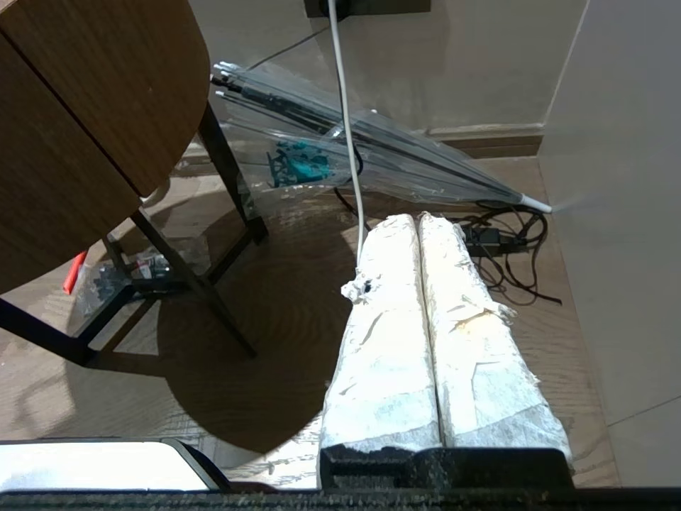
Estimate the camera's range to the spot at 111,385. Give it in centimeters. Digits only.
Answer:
75.1
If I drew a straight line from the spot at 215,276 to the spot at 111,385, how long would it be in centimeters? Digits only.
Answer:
23.2
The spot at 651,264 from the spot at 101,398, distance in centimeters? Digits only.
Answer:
79.8
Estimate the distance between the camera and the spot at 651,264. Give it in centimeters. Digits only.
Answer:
48.4
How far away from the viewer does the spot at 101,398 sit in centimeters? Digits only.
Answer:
74.3
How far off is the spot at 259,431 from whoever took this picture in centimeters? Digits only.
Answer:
68.8
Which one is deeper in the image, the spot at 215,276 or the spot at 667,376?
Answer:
spot at 215,276
